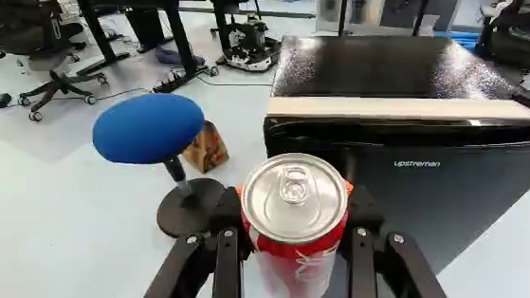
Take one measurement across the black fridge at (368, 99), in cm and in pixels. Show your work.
Physical size ≈ 60.3 cm
Edge pixels: (283, 40), (515, 200)
Size in the image = √((515 - 283)² + (200 - 40)²) = 282 px
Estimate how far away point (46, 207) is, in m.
1.133
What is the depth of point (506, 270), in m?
0.900
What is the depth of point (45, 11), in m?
1.464
